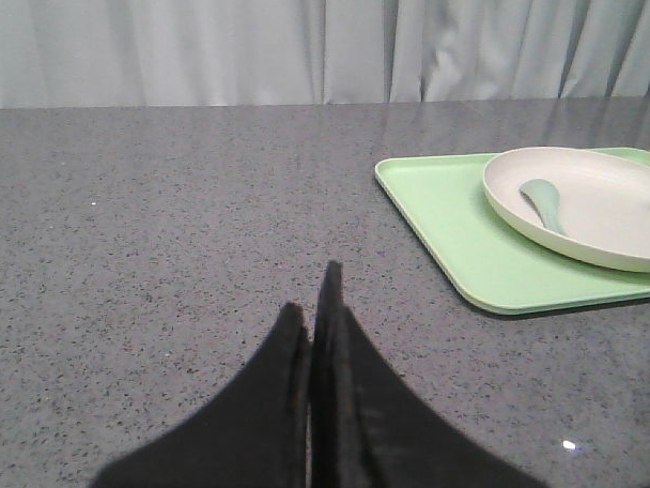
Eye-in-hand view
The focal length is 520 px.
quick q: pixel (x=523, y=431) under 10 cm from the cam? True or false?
false
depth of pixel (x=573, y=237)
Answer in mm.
501 mm
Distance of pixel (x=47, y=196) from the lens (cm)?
52 cm
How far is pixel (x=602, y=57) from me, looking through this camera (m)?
0.87 m
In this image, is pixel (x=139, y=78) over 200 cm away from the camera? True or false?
false
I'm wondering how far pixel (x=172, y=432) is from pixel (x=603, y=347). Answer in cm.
38 cm
